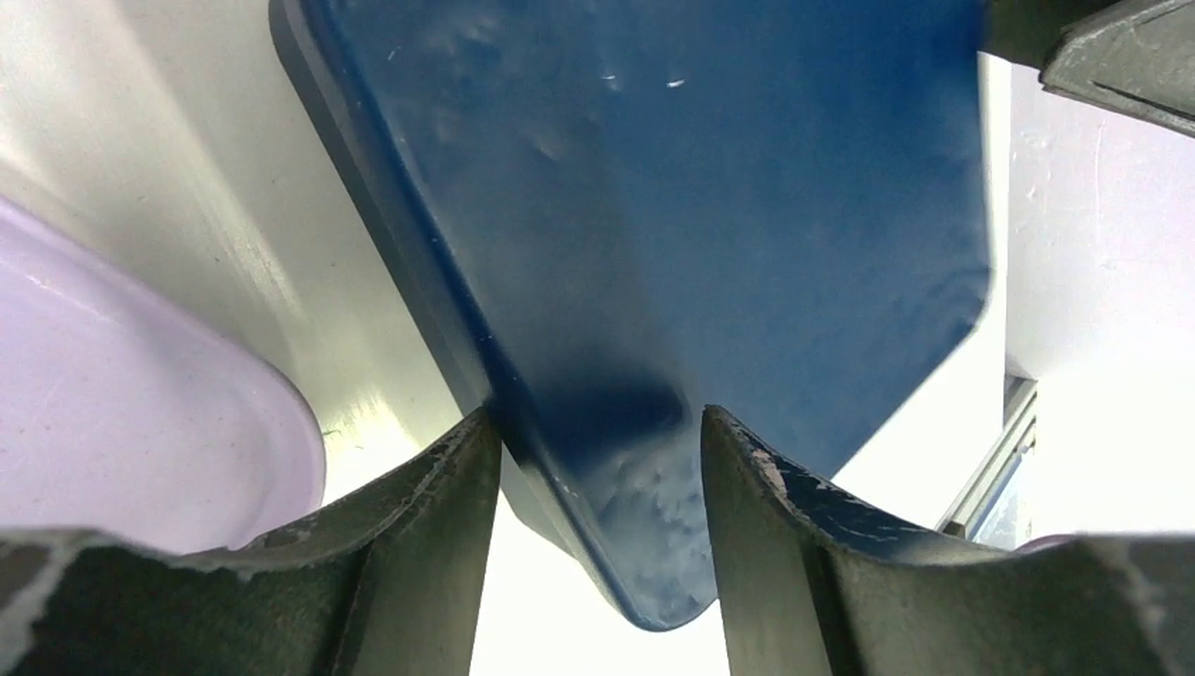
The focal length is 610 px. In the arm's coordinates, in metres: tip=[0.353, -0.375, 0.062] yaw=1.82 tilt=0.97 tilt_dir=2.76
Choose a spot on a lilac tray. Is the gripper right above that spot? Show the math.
Lilac tray: pixel (164, 444)
Where the gripper would land: (599, 415)
Offset right in the image ≈ -0.084 m
Offset up in the image ≈ 0.000 m
Image right, in the arm's axes = (cos(yaw), sin(yaw)) = (cos(1.82), sin(1.82)) = (-0.247, 0.969)
Image up, in the arm's axes = (-sin(yaw), cos(yaw)) = (-0.969, -0.247)
Move = offset right × image right + offset up × image up = -0.084 × (-0.247, 0.969) + 0.000 × (-0.969, -0.247) = (0.021, -0.081) m
Target = tip + move = (0.353, -0.375) + (0.021, -0.081) = (0.374, -0.456) m
Length of the move = √(0.021² + (-0.081)²) = 0.084 m
Lined up (within 0.02 m)? 0.084 ≥ 0.02, so no
